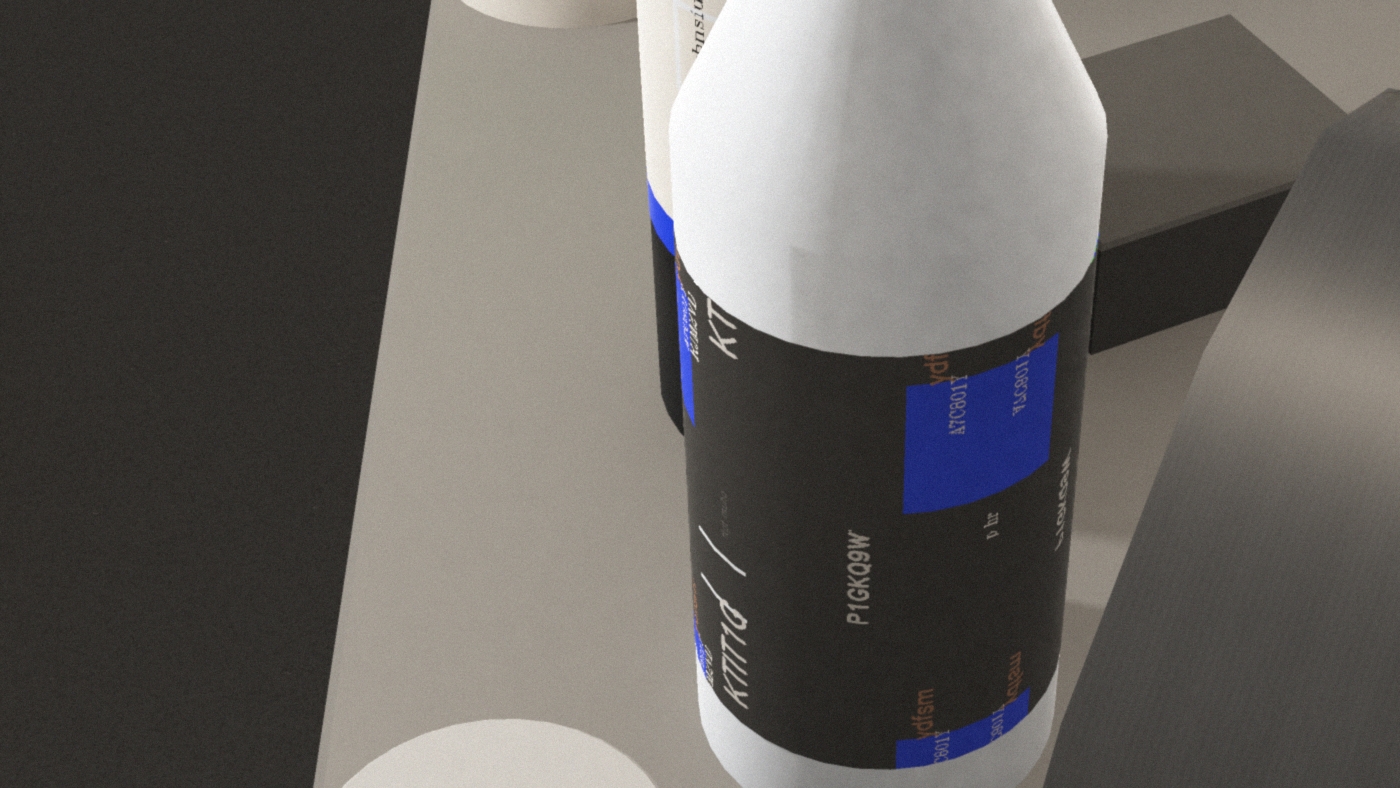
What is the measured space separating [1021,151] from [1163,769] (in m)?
0.165

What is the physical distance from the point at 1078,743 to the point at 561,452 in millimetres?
294

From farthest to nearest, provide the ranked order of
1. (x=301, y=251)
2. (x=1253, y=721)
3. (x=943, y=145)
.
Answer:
(x=301, y=251) > (x=943, y=145) > (x=1253, y=721)

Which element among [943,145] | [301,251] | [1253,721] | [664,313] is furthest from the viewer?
[301,251]

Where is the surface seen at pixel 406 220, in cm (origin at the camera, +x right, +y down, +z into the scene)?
(-5.7, -3.4, 47.5)

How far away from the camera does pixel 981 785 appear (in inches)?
14.11

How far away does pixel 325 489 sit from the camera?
5.533ft

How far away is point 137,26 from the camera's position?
83.98 inches

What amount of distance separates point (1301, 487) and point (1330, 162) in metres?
0.027

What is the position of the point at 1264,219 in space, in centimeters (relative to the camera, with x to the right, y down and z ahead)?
(10.0, -3.1, 43.5)

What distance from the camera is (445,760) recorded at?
0.982 ft

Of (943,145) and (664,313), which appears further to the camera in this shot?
(664,313)

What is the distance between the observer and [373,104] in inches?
79.99

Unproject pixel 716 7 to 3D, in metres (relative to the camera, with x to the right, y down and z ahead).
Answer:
(0.002, -0.056, 0.358)

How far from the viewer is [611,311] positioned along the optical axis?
453mm

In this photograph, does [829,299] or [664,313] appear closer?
[829,299]

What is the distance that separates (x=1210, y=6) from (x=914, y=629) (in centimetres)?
23.6

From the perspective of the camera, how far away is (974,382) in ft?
0.997

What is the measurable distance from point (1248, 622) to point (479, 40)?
0.405m

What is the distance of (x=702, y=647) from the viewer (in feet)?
1.185

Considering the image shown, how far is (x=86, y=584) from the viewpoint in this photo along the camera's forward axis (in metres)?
1.626

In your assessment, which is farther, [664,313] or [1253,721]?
[664,313]

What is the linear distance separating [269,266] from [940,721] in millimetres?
1578
